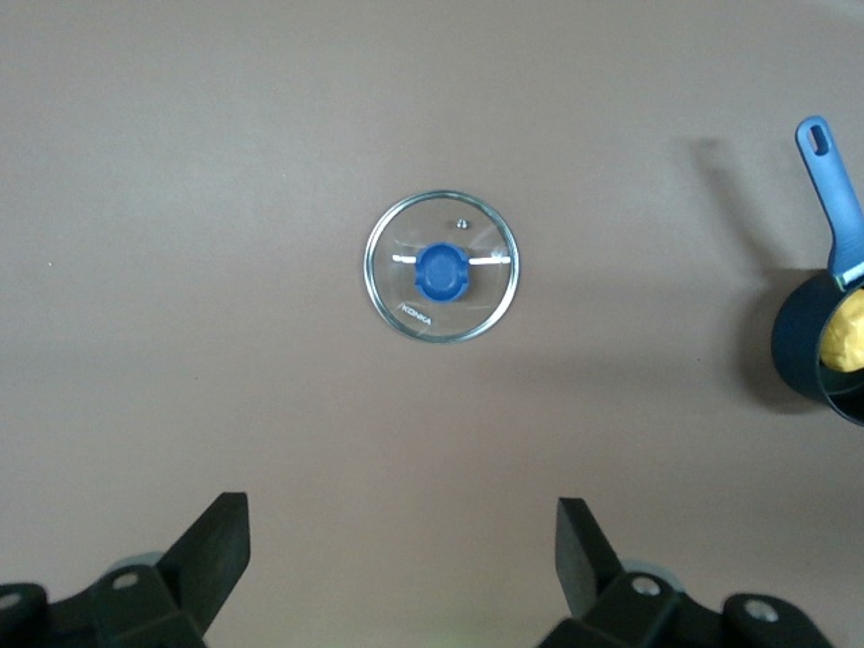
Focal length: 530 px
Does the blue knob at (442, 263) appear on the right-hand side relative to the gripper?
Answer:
yes
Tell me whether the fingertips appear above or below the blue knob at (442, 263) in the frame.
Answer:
below
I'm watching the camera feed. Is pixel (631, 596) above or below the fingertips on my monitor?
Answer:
below
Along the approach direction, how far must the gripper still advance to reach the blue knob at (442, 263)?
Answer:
381 mm
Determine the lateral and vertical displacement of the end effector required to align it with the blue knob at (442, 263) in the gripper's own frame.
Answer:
right 16 mm / up 96 mm
